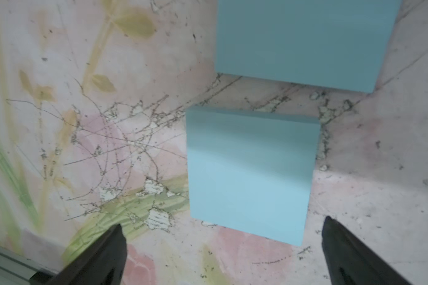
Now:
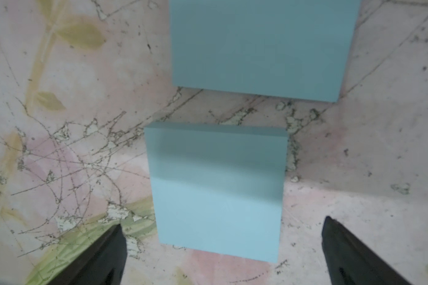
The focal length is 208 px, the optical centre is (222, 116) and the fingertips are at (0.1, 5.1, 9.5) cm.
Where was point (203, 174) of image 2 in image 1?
[236, 156]
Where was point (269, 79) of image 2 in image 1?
[305, 69]
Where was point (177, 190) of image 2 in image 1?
[210, 170]
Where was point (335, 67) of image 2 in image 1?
[372, 60]
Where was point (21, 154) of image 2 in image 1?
[75, 129]
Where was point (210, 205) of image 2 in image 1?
[240, 186]
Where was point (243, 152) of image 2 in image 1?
[275, 137]
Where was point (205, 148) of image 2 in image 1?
[240, 132]
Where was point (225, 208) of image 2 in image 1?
[254, 190]
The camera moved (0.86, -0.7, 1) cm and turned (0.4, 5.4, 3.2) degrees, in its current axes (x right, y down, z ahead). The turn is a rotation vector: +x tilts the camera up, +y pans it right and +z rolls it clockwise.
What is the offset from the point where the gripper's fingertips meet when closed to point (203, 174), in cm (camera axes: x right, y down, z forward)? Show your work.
Match in image 1: (236, 156)
Lens distortion: small, but non-square pixels can throw off triangulation
Depth by eye ≈ 11.6 cm
Right of the camera ≈ -1.1 cm
Down from the camera ≈ 3.0 cm
From the fingertips = (right, down, depth) - fingertips = (-1.1, 3.0, 11.6) - (0.1, 5.1, 9.5) = (-1.2, -2.1, 2.1) cm
Between the fingers? no
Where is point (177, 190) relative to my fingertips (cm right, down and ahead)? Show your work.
Match in image 1: (210, 170)
Lens distortion: small, but non-square pixels can throw off triangulation
Depth by eye ≈ 12.2 cm
Right of the camera ≈ -2.6 cm
Down from the camera ≈ 4.1 cm
From the fingertips = (right, down, depth) - fingertips = (-2.6, 4.1, 12.2) - (0.1, 5.1, 9.5) = (-2.7, -1.0, 2.7) cm
Between the fingers? no
